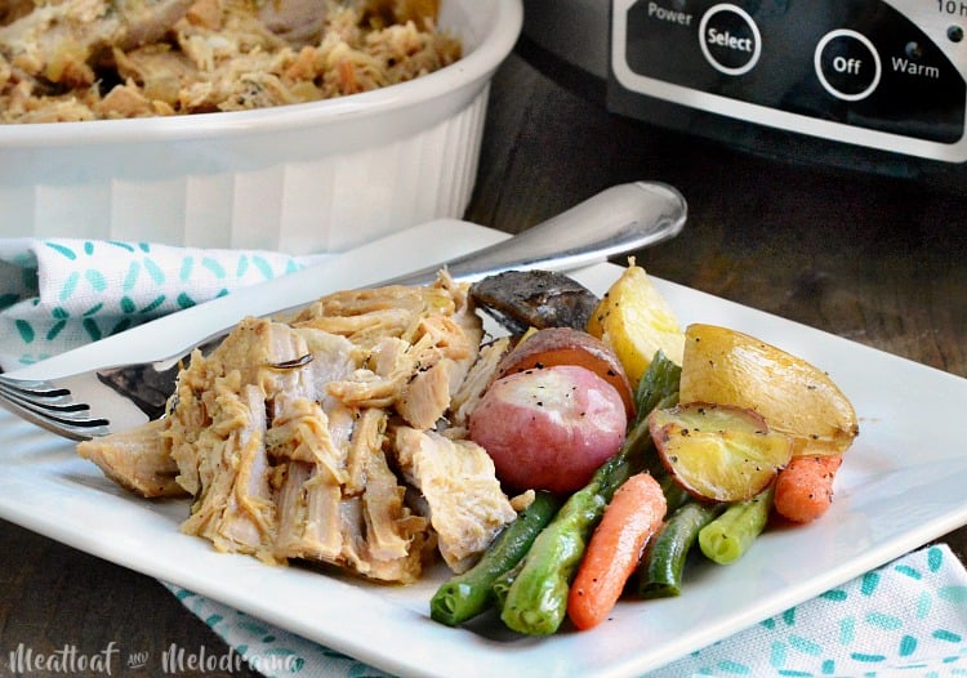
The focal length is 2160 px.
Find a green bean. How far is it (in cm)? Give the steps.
Position in the image: (578, 523)
Edge pixels: (516, 629), (673, 364)
Apparent size = sqrt((673 - 516)**2 + (629 - 364)**2) = 308 px
Physical size ~ 7.9 cm
Depth = focal length * physical size / apparent size = 2160 * 7.9 / 308 = 55.4 cm
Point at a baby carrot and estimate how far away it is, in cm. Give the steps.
Position in the image: (615, 549)
Edge pixels: (576, 627), (651, 477)
Apparent size = sqrt((651 - 576)**2 + (627 - 477)**2) = 168 px
Physical size ~ 4.3 cm
Depth = focal length * physical size / apparent size = 2160 * 4.3 / 168 = 55.3 cm
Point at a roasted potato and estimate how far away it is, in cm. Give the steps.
Position in the image: (767, 388)
Edge pixels: (685, 344), (856, 435)
Apparent size = sqrt((856 - 685)**2 + (435 - 344)**2) = 194 px
Physical size ~ 5.5 cm
Depth = focal length * physical size / apparent size = 2160 * 5.5 / 194 = 61.2 cm
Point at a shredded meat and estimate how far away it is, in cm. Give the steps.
Position in the image: (330, 436)
Edge pixels: (87, 455), (477, 389)
Apparent size = sqrt((477 - 87)**2 + (455 - 389)**2) = 396 px
Physical size ~ 10.7 cm
Depth = focal length * physical size / apparent size = 2160 * 10.7 / 396 = 58.4 cm
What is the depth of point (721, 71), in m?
0.792
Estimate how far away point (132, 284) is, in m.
0.734
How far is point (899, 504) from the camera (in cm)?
59.2
